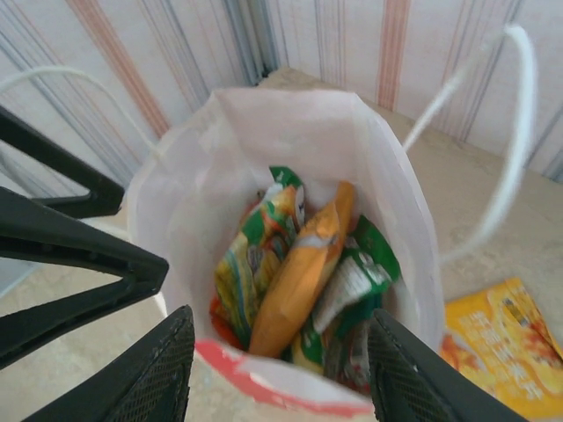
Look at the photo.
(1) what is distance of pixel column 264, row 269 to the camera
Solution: 32.2 cm
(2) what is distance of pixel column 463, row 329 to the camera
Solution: 37.3 cm
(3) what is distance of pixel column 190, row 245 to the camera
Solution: 30.2 cm
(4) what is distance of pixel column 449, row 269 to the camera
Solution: 42.6 cm
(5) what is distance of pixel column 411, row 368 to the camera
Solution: 6.8 cm
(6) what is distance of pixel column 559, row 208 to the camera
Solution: 44.3 cm
